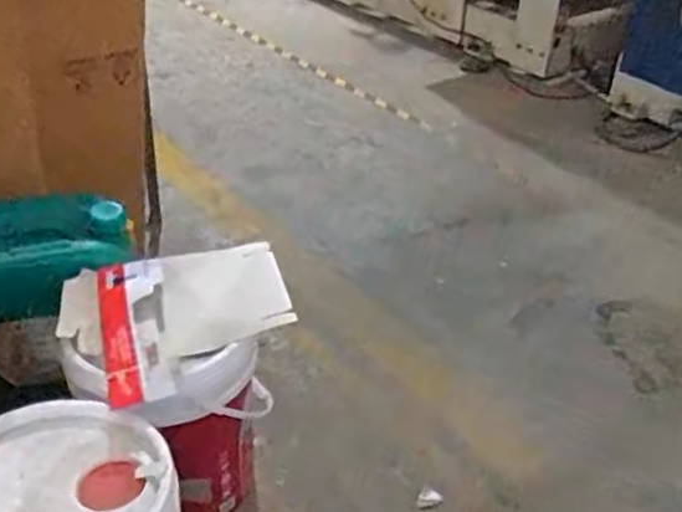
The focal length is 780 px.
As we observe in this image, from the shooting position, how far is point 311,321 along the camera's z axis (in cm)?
220.4

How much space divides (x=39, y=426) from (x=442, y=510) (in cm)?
93.6

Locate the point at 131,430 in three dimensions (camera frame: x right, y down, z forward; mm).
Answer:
(-286, 238, 1061)

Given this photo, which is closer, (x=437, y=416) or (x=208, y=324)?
(x=208, y=324)

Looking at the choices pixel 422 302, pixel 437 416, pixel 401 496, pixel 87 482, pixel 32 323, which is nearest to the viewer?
pixel 87 482

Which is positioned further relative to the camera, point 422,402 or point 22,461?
point 422,402

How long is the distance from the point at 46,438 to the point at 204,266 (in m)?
0.414

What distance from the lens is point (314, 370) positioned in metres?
2.020

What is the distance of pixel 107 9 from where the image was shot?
1886mm

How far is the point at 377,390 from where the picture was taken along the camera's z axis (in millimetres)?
1972

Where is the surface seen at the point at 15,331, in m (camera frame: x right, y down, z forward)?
(-0.572, 0.132, 1.371)

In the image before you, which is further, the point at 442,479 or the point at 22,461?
the point at 442,479

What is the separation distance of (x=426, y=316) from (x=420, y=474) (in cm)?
59.4

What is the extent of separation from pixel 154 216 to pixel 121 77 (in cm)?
71.6

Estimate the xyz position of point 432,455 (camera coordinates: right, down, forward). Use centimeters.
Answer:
(21.4, 46.3, 180.9)

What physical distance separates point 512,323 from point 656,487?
2.030 ft

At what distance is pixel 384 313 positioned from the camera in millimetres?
2271

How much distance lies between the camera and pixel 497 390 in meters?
2.005

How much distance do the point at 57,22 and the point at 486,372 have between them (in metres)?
1.406

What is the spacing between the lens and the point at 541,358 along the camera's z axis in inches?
81.20

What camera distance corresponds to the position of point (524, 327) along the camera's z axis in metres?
2.171

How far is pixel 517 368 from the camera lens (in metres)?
2.053

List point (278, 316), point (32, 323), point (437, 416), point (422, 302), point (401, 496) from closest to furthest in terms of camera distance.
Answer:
point (278, 316)
point (32, 323)
point (401, 496)
point (437, 416)
point (422, 302)
